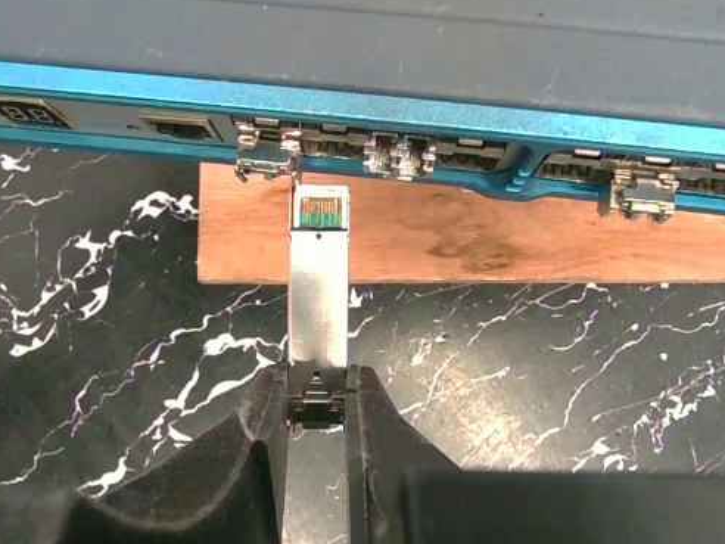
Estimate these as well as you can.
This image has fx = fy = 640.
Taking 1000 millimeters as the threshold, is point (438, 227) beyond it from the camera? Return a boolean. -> false
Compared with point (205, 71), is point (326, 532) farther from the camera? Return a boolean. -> true
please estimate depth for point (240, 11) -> approx. 118 millimeters
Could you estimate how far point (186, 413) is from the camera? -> approx. 412 millimeters
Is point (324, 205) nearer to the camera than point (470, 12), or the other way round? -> point (470, 12)
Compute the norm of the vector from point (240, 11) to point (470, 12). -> approx. 42 millimeters
